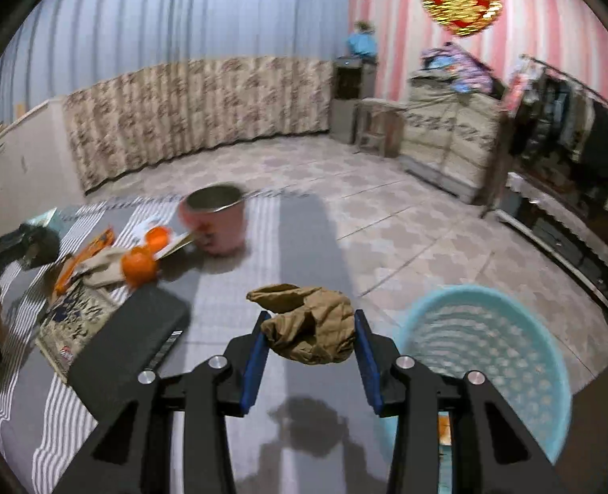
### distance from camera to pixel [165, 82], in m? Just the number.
1.538

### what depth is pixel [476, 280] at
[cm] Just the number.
96.2

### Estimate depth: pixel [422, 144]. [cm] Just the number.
171.9

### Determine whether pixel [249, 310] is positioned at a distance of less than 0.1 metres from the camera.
no

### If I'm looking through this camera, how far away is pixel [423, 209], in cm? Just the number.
145.5

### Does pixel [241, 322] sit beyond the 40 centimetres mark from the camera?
no

